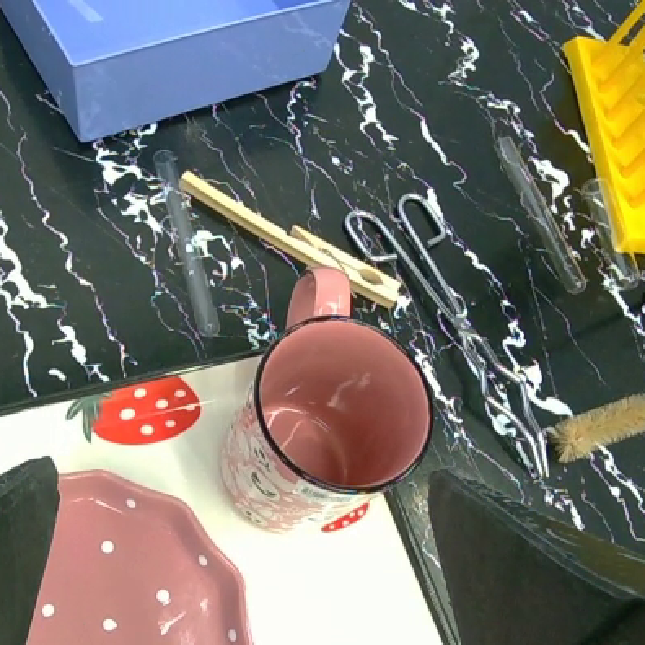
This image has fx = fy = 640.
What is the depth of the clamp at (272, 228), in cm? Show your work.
Real size ≈ 17.9 cm
Edge pixels: (179, 177), (397, 298)
Size in the image = √((397 − 179)² + (298 − 177)²) = 249 px
Distance from the camera = focal length × real size ÷ size in the image = 640 × 17.9 ÷ 249 = 46.0 cm
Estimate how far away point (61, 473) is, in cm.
37.3
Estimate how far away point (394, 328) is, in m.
0.456
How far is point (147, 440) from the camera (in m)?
0.389
